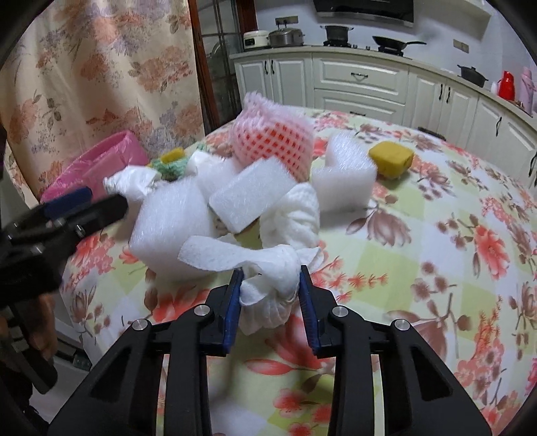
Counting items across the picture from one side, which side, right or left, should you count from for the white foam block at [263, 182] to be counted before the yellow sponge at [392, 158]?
left
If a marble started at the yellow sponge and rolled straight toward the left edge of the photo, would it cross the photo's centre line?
yes
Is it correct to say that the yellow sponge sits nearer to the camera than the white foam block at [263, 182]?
no
